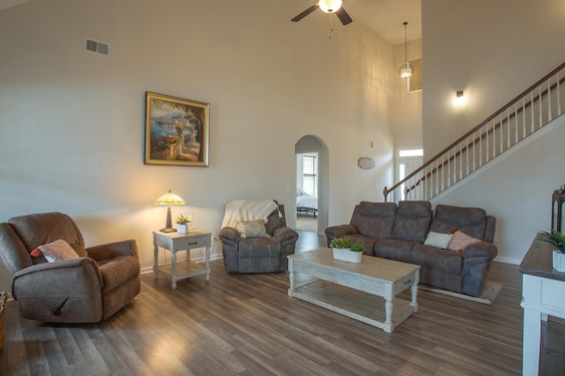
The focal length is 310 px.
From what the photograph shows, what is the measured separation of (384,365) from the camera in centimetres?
227

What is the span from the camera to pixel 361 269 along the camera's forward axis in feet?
10.1

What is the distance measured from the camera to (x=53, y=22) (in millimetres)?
3507

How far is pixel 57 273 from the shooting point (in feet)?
8.81

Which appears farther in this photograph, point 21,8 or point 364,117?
point 364,117

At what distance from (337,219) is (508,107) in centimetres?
404

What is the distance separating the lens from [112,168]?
403 centimetres

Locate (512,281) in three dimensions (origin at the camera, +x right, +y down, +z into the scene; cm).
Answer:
(304, 123, 419)

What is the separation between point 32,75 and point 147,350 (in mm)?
3226

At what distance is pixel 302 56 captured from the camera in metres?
6.51

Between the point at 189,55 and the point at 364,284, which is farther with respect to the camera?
the point at 189,55

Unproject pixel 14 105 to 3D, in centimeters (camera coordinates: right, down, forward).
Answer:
(-292, -90, 332)

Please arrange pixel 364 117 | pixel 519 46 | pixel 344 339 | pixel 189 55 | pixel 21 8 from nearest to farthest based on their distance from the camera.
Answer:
pixel 344 339 → pixel 21 8 → pixel 189 55 → pixel 519 46 → pixel 364 117

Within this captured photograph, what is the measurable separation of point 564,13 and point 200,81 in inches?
250

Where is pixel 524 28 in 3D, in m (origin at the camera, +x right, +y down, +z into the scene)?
(4.48, -2.96, 5.71)

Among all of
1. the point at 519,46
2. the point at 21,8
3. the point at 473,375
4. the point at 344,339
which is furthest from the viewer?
the point at 519,46

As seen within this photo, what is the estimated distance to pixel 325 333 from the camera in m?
2.73

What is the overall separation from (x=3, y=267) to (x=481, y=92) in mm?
8063

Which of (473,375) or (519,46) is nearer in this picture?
(473,375)

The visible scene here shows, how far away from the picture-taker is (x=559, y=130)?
4.83 m

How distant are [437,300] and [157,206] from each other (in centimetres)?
381

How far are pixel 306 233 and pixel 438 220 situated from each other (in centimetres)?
368

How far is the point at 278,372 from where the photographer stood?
2.19 metres
